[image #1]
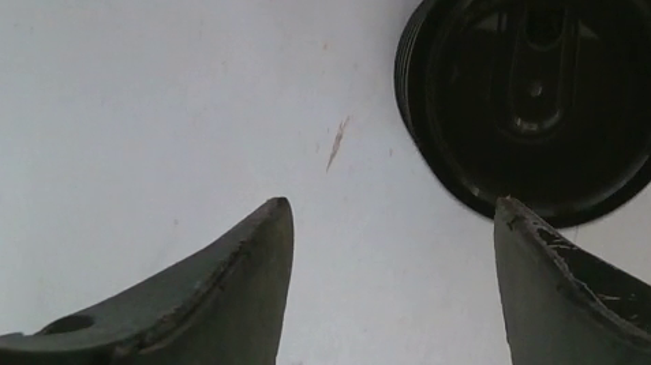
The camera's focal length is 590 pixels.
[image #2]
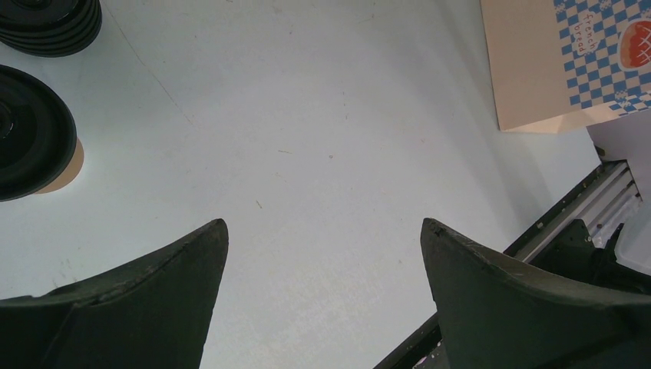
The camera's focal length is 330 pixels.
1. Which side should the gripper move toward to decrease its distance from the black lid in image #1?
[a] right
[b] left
a
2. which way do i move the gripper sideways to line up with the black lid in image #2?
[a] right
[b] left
b
